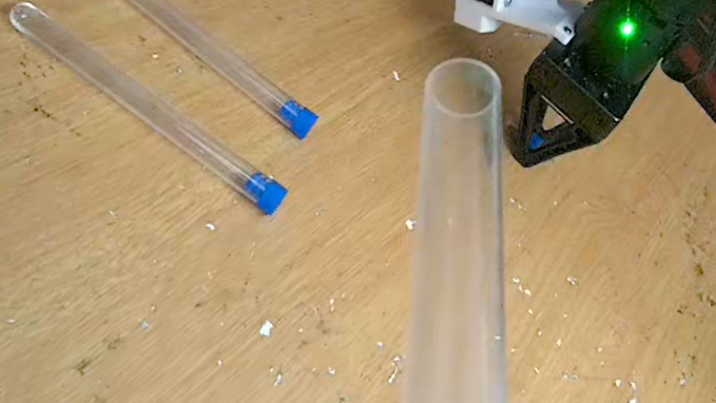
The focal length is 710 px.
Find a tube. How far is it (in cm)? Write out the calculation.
Position in the image: (259, 189)
Endpoints: (12, 7), (280, 204)
Span in the image = sqrt((280 - 12)^2 + (204 - 7)^2) = 333 px
Physical span ≈ 16.4 cm
Depth = focal length * physical span / span in the image = 710 * 16.4 / 333 = 35.0 cm
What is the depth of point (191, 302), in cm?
34.0
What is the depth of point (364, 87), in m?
0.48
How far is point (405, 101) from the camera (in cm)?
50.1
